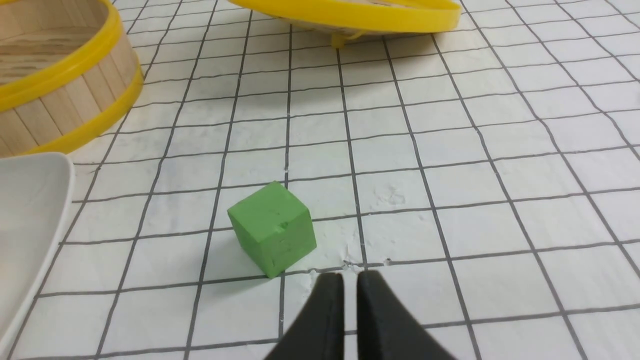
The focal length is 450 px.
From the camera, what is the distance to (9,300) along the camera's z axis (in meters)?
0.262

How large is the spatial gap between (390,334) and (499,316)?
0.174m

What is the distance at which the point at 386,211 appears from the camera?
0.972 feet

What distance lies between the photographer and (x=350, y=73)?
1.416 feet

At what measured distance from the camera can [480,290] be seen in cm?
24.7

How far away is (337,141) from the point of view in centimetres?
35.7

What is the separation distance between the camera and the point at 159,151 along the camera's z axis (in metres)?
0.368

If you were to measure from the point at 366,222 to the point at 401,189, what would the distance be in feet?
0.125

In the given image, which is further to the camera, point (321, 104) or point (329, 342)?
point (321, 104)

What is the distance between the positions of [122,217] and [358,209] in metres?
0.163

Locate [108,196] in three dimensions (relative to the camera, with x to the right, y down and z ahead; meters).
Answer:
(-0.161, 0.006, 0.333)

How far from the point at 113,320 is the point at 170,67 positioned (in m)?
0.298

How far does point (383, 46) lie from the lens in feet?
1.525

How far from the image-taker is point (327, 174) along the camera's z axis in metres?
0.329

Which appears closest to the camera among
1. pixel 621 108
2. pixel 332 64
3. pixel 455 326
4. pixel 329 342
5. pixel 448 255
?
pixel 329 342

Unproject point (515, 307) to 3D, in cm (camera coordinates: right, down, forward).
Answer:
(9.7, 6.2, 23.8)

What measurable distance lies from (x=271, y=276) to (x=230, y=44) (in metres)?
0.325

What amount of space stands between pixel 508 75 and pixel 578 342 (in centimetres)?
25.2

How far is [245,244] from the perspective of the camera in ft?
0.879

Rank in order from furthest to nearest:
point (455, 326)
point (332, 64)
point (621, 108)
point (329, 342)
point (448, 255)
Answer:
1. point (332, 64)
2. point (621, 108)
3. point (448, 255)
4. point (455, 326)
5. point (329, 342)

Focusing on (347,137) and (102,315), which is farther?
(347,137)

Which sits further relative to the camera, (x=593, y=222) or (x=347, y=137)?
(x=347, y=137)

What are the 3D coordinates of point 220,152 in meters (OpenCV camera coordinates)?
(-0.087, -0.028, 0.360)
